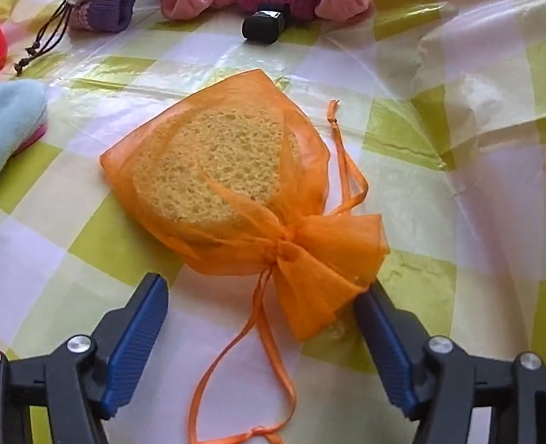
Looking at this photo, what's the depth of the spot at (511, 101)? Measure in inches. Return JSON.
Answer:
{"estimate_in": 5.1}
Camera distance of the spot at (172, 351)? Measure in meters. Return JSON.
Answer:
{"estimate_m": 0.118}
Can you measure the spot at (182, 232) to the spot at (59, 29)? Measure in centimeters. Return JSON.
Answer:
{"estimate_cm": 33.8}
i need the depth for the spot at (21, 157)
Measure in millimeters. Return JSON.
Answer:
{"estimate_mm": 174}
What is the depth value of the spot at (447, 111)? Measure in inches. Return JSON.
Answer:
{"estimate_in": 6.7}
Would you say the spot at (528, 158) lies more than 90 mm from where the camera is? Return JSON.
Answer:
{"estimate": true}
